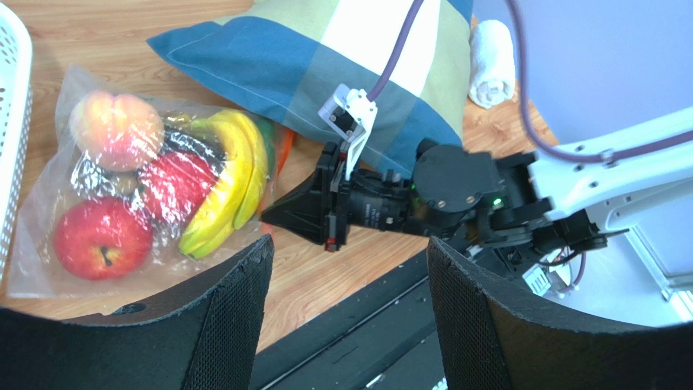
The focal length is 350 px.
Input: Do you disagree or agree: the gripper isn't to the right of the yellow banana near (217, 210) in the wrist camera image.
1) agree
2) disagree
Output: 2
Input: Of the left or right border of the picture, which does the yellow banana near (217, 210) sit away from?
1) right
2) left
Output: 1
